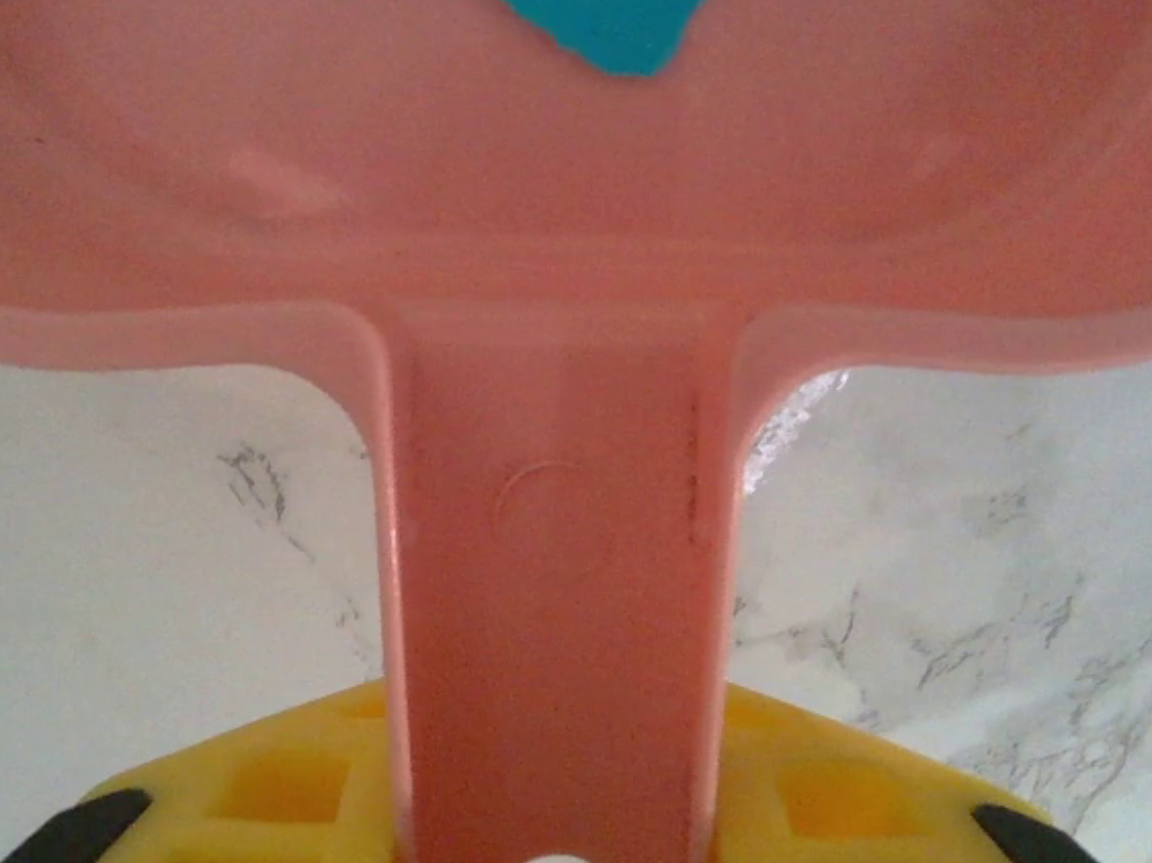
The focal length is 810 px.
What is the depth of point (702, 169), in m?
0.090
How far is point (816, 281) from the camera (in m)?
0.084
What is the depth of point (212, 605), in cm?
13.2
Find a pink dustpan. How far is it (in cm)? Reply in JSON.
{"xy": [374, 263], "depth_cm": 8.8}
